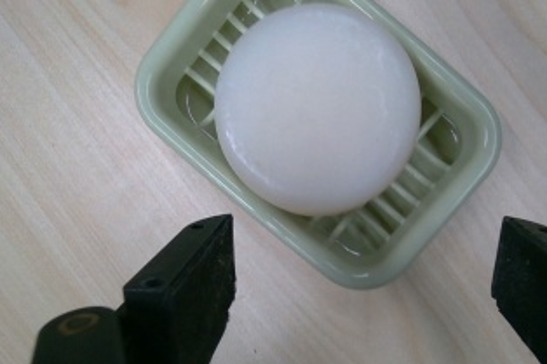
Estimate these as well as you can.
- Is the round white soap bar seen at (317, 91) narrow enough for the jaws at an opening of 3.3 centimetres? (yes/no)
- No
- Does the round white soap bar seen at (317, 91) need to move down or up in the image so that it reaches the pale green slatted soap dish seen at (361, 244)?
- Down
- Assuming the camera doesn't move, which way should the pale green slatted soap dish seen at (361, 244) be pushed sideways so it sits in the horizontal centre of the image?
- Left
